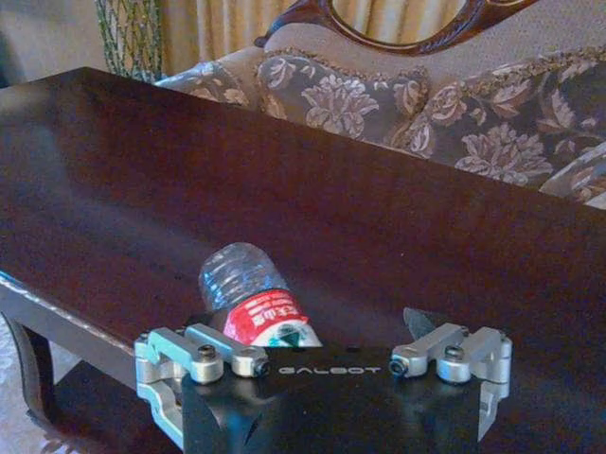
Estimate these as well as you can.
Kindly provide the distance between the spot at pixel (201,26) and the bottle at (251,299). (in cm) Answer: 261.1
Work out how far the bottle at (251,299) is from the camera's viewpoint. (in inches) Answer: 10.3
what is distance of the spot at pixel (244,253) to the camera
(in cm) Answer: 29.8
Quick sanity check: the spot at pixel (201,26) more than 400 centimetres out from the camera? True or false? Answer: False
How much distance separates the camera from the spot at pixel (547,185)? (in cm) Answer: 110.4
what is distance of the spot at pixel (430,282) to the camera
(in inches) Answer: 14.8
